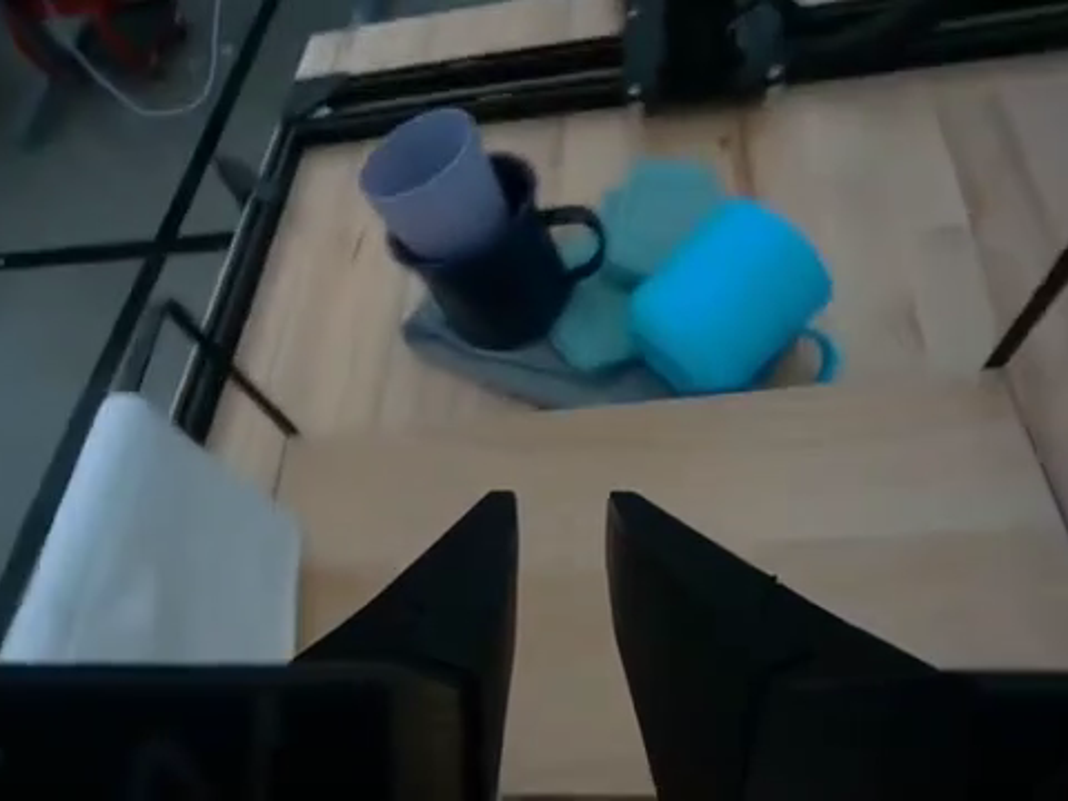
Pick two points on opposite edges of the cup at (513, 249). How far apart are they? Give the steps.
Real size ~ 10.1 cm
Opposite edges: (441, 306), (567, 207)
Size in the image = sqrt((567 - 441)**2 + (306 - 207)**2) = 160 px
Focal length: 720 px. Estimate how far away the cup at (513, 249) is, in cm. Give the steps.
Depth = focal length * real size / size in the image = 720 * 10.1 / 160 = 45.5 cm
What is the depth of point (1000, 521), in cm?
33.8
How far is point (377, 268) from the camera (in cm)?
58.3
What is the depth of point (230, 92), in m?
2.460
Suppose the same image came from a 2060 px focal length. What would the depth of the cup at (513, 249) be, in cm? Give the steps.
Depth = focal length * real size / size in the image = 2060 * 10.1 / 160 = 130.0 cm
